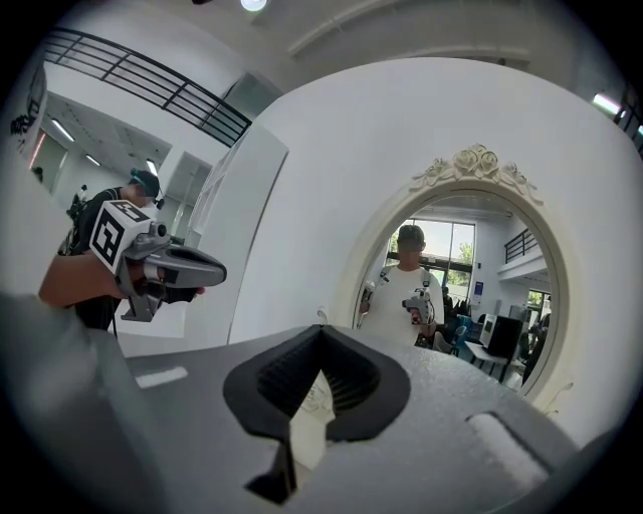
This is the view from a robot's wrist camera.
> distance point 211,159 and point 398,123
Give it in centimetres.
253.1 cm.
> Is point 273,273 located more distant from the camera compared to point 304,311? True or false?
True.
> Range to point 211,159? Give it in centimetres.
174.1 cm.
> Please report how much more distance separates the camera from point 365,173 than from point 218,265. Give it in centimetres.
22.7 cm.
